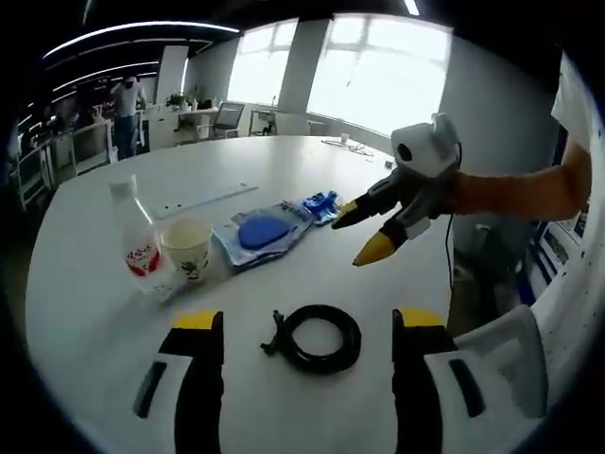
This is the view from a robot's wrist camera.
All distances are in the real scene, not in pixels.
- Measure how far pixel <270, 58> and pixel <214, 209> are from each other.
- approximately 367.1 centimetres
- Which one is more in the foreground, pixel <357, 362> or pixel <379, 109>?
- pixel <357, 362>
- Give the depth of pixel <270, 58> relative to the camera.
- approximately 256.2 centimetres
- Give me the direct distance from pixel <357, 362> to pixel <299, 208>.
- approximately 32.4 centimetres
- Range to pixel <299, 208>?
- approximately 43.4 centimetres
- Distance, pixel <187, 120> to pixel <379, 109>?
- approximately 463.6 centimetres
